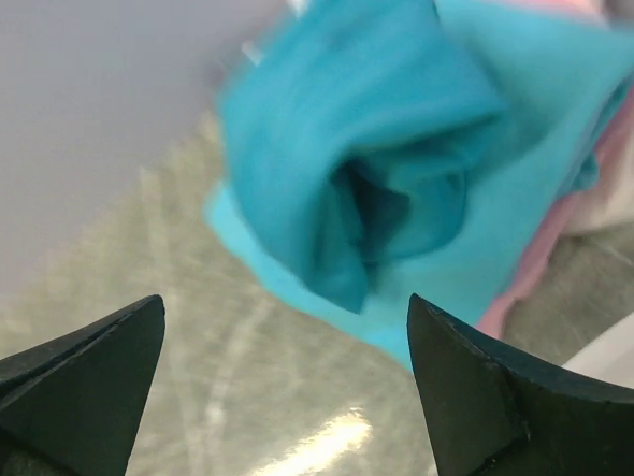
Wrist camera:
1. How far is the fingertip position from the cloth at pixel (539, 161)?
14.4cm
